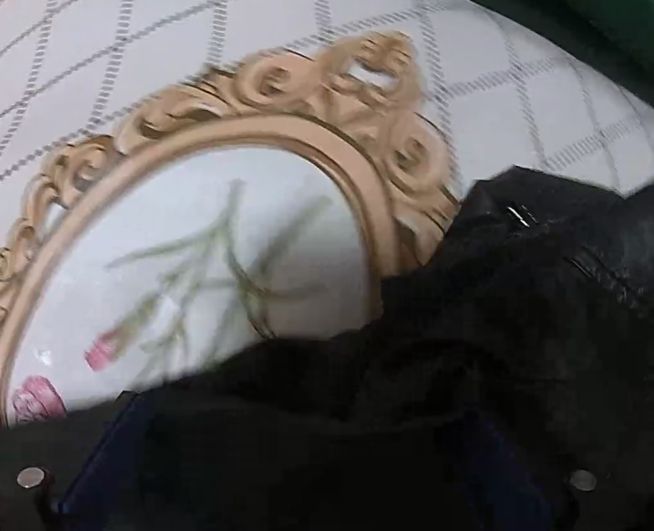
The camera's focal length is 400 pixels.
Tell me how far into the scene the white patterned blanket at (106, 71) sits, measured from the camera. Reply in plain English.
By my estimate, the white patterned blanket at (106, 71) is 15.4 centimeters from the camera.
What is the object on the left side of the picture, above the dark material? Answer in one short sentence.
It is an ornate oval frame with carved scrollwork around a floral picture.
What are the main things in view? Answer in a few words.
Ornate oval frame, black material, patterned white cloth
Tell me the distance from the viewpoint to pixel (17, 278). Reply in plain English.
The camera depth at pixel (17, 278) is 13.0 centimeters.
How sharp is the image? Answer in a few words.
Somewhat soft and grainy
